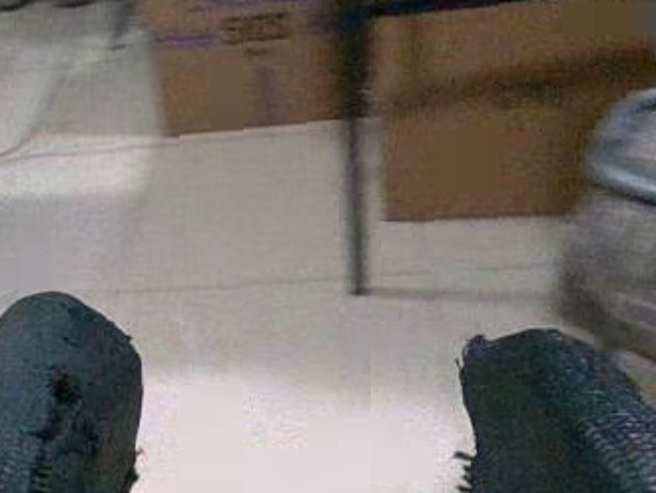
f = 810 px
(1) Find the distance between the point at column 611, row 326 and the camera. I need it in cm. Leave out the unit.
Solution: 76.1
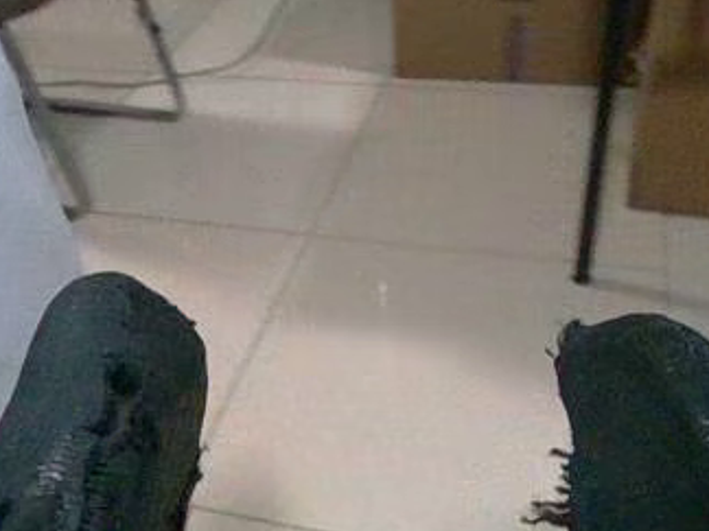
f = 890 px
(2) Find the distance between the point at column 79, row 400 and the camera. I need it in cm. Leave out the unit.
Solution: 6.9
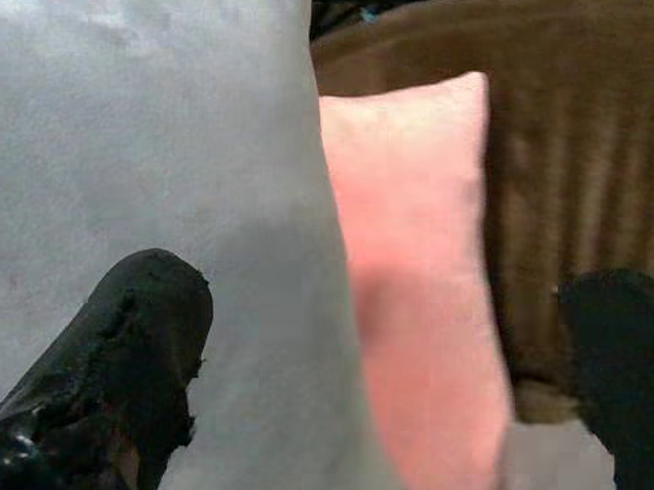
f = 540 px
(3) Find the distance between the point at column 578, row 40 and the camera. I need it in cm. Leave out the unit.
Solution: 48.7
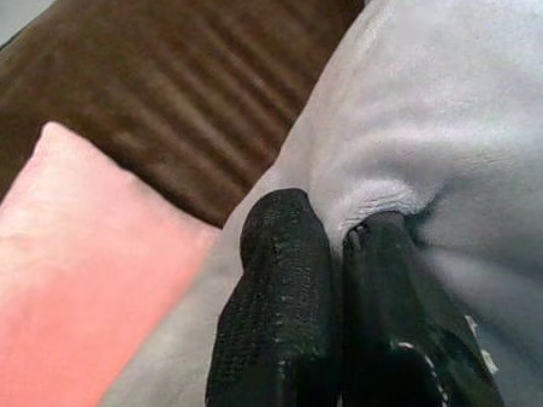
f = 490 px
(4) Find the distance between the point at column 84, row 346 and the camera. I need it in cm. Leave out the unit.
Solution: 36.8
